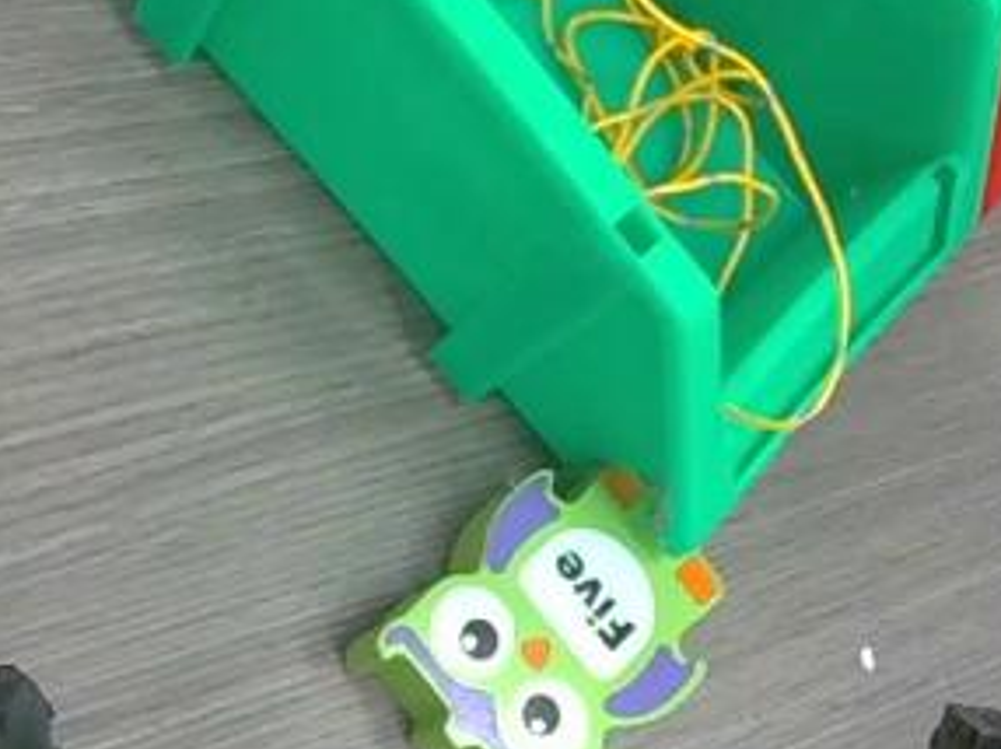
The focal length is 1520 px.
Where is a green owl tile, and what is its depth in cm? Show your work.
Pixel: (519, 656)
Edge pixels: (418, 748), (653, 544)
Size in pixels = √((653 - 418)² + (748 - 544)²) = 311 px
Actual size ≈ 6.4 cm
Depth = focal length × actual size / size in pixels = 1520 × 6.4 / 311 = 31.3 cm
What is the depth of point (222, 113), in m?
0.311
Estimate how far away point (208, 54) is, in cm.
31.3
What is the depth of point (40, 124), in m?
0.294
